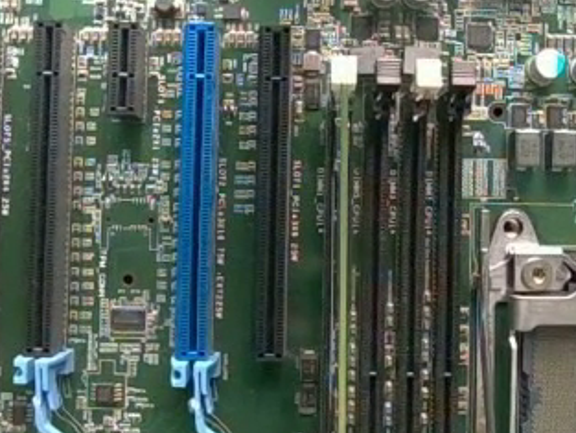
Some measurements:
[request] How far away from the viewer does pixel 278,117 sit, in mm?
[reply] The depth is 198 mm.
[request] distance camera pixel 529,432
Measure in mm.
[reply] Close to 200 mm.
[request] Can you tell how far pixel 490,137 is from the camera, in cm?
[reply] Around 20.4 cm.
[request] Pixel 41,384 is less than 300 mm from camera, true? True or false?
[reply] True
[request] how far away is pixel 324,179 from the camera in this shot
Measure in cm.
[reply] Estimated at 20.4 cm.
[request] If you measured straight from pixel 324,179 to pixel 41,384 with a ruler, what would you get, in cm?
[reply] Close to 9.3 cm.
